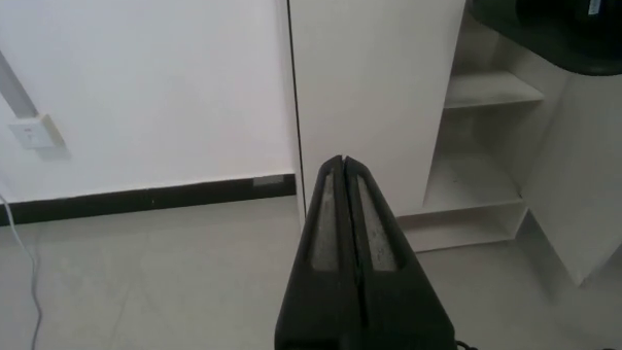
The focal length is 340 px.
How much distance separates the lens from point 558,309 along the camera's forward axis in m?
0.566

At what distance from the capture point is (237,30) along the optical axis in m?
0.572

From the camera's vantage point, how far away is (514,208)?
63.4cm

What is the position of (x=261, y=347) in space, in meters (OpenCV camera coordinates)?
(-0.078, 0.272, 0.525)

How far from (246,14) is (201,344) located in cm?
53.9

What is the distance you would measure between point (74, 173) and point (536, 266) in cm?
92.2

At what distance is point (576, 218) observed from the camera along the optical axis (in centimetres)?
46.7

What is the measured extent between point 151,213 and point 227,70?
0.357 meters

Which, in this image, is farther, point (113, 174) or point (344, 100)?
point (113, 174)

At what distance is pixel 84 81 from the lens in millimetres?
588

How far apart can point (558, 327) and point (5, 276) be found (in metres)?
0.996

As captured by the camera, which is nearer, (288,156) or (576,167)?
(576,167)

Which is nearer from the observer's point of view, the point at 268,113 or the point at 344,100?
the point at 344,100

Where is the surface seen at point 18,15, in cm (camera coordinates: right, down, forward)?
(-45.2, -24.5, 52.9)

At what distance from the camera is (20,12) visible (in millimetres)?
527

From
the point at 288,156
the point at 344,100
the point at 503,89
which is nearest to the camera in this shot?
the point at 344,100

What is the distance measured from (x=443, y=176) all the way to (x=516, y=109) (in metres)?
0.170

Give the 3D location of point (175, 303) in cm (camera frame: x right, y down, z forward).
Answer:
(-23.6, 22.4, 58.6)

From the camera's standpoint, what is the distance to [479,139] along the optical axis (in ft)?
2.320

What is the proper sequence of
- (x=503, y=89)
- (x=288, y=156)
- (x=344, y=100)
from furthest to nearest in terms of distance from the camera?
(x=288, y=156)
(x=503, y=89)
(x=344, y=100)

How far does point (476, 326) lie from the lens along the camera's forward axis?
54.9 centimetres

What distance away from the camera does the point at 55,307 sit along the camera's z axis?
1.935 feet

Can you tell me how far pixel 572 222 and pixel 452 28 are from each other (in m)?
0.332
